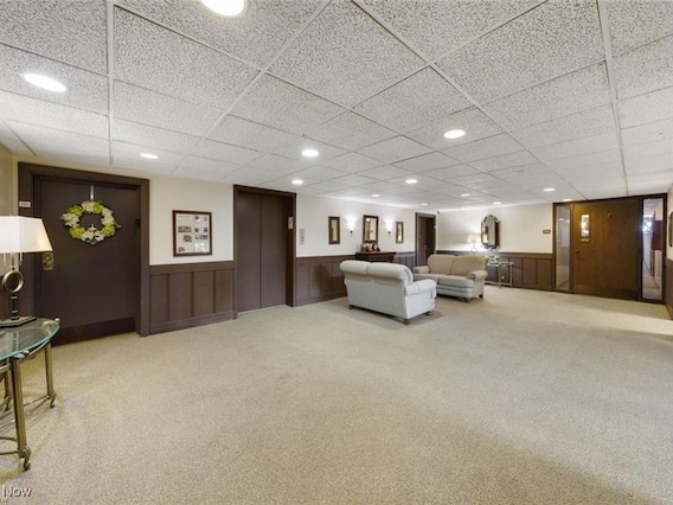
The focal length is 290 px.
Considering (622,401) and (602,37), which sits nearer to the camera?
(602,37)

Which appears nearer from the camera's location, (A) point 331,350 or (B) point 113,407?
(B) point 113,407

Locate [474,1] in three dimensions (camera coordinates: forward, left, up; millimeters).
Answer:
(1163, -562, 1017)

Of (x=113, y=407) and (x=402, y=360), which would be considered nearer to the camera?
(x=113, y=407)

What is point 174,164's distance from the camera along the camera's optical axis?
3.73m

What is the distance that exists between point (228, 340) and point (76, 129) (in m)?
2.75

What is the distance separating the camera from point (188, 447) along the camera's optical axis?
6.36 feet

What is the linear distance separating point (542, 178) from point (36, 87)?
18.6ft

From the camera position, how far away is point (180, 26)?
133 cm

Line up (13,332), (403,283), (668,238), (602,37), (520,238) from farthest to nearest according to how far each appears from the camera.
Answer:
(520,238)
(668,238)
(403,283)
(13,332)
(602,37)

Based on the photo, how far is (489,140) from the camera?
276 centimetres

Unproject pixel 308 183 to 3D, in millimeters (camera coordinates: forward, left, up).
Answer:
(4922, 461, 1171)

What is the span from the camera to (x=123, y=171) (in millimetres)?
4034

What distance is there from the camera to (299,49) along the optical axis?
4.85 feet

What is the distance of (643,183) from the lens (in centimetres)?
471

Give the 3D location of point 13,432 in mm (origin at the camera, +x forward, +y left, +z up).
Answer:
(2123, 2275, -1267)

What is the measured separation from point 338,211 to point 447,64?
5.16 m

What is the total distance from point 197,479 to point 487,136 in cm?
338

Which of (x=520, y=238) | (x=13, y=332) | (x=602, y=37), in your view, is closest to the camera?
(x=602, y=37)

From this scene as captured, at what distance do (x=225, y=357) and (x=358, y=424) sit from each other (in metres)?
1.92

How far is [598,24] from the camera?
4.12 ft

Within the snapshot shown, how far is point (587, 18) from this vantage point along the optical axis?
1226 millimetres

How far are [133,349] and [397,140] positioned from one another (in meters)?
3.96
